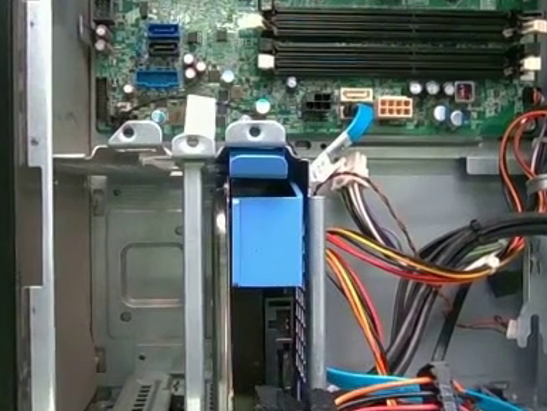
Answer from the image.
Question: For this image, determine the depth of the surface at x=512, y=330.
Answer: 32.8 cm

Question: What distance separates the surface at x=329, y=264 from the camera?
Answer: 27.5 cm

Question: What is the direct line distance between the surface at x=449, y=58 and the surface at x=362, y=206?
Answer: 9.7 cm

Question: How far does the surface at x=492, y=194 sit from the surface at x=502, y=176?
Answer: 2.6 cm

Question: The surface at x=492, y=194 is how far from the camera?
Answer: 33.7 cm

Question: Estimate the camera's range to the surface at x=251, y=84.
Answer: 30.9 cm

